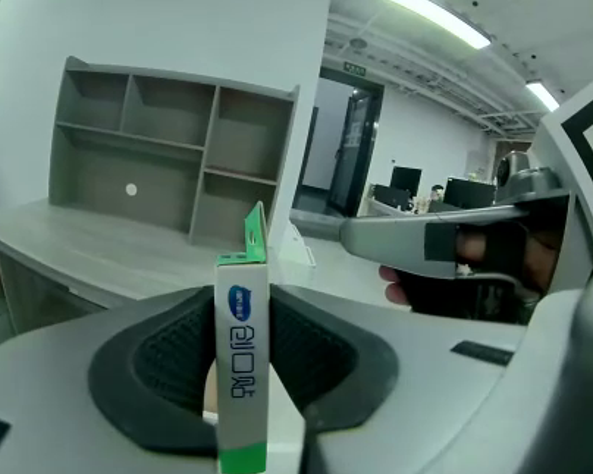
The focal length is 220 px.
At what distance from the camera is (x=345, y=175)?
412.6cm

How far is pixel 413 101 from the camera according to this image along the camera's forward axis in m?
3.533

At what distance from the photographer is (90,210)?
626mm

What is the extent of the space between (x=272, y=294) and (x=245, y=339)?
27 millimetres

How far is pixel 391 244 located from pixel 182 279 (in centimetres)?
53.8

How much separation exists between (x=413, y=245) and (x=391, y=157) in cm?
426.5

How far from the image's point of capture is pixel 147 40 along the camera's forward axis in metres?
0.478

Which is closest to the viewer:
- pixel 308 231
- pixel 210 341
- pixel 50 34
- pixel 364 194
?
pixel 210 341

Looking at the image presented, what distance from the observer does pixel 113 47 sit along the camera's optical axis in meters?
0.445

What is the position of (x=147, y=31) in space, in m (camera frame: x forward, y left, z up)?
(0.463, 0.515, 0.752)

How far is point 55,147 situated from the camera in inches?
17.72

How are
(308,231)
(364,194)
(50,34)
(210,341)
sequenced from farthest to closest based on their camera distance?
1. (364,194)
2. (308,231)
3. (50,34)
4. (210,341)

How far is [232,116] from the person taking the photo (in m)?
0.677

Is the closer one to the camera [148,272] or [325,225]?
[148,272]

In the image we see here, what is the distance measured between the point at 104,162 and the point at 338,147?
168.81 inches

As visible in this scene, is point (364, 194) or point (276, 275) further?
point (364, 194)

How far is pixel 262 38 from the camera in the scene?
0.597m

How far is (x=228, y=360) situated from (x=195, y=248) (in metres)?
0.662

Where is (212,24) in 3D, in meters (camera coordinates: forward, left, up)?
(0.525, 0.262, 0.765)

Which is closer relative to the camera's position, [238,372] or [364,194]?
[238,372]

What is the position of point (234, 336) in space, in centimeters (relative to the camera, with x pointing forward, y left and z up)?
(10.8, 2.9, -5.1)

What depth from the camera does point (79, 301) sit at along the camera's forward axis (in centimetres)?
68.5

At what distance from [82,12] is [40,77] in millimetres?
359
